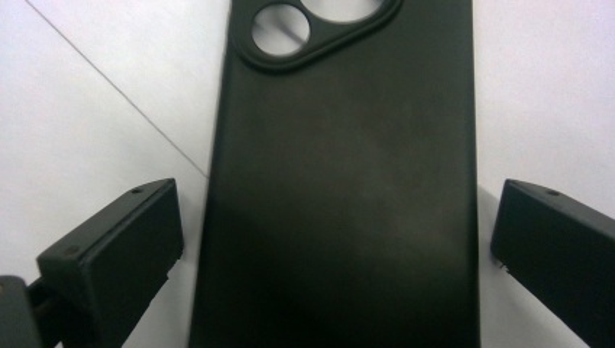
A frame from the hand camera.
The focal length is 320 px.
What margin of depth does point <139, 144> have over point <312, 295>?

2.2 cm

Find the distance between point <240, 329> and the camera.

8.1 cm

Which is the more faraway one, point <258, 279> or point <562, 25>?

point <562, 25>

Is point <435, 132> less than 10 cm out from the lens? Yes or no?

yes

